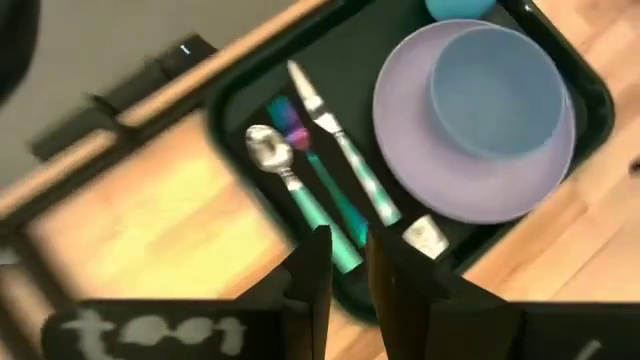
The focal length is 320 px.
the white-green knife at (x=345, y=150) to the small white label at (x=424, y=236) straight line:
144 millimetres.
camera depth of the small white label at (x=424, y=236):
398 millimetres.
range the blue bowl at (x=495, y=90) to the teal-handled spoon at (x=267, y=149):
297 millimetres.
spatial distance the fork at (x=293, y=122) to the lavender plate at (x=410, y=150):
151 millimetres.
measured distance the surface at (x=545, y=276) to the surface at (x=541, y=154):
158 millimetres.
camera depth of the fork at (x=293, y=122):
403 millimetres.
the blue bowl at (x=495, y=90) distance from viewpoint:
409 millimetres.
